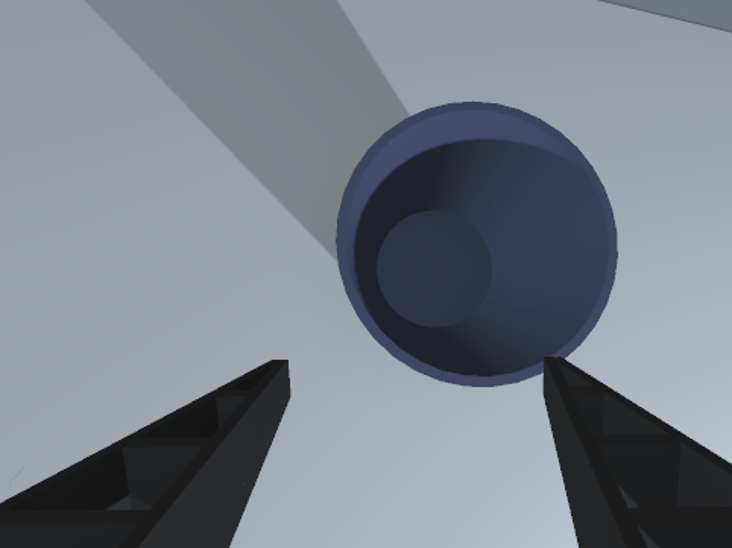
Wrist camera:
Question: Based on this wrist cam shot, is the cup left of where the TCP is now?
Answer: no

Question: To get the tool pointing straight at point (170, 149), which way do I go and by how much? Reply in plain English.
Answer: The sideways and vertical offset from the gripper's axis to point (170, 149) is 12.3 centimeters to the left and 3.7 centimeters up.

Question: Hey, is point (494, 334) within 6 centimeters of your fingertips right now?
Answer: no

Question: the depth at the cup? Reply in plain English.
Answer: In this image, the depth of the cup is roughly 28.1 centimeters.

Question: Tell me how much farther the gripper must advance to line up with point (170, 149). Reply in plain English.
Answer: In the gripper's forward direction, the gap from the tips to point (170, 149) measures 14.2 centimeters.

